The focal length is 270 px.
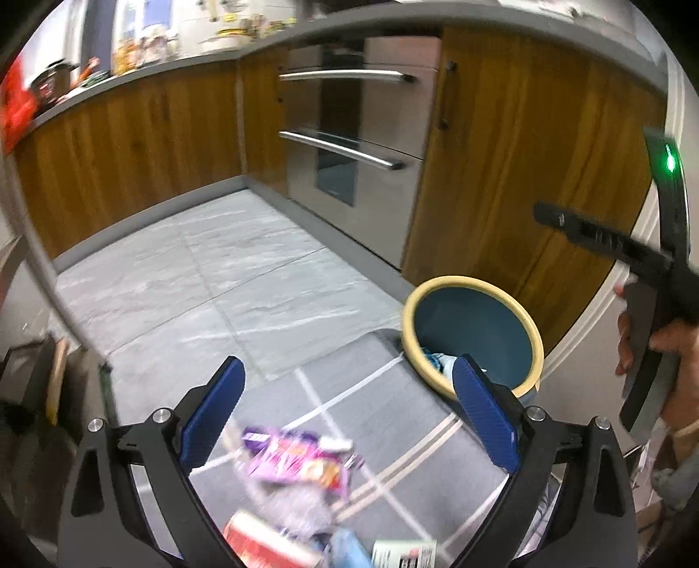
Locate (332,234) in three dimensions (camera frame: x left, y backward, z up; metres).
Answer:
(0.046, -0.921, 0.180)

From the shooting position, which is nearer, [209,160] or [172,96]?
[172,96]

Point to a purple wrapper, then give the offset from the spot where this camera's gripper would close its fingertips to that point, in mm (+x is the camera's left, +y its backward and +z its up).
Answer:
[297,458], offset (48, -95, -137)

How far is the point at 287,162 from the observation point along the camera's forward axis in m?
0.941

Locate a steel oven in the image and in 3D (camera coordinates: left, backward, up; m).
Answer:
(362, 130), at (-0.042, -0.603, 0.396)

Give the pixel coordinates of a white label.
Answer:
(403, 553)

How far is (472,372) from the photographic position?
0.092 metres

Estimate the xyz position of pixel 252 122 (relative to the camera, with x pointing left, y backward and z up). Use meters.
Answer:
(0.434, -1.030, 0.760)

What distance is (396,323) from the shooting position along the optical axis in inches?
29.33

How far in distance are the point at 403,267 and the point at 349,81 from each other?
1.732 ft

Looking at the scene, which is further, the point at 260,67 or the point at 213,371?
the point at 260,67

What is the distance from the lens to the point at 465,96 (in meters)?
0.371

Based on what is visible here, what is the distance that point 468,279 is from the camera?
1.571 ft

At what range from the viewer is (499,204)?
0.430 meters

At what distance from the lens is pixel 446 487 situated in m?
0.240

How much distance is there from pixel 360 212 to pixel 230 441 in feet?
2.154

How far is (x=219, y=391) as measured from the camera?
8.4 centimetres

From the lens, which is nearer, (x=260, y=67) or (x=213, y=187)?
(x=260, y=67)

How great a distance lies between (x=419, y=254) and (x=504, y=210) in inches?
10.17

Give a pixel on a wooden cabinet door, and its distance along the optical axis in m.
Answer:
(516,166), 0.369 m

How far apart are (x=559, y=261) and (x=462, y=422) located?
0.330 metres
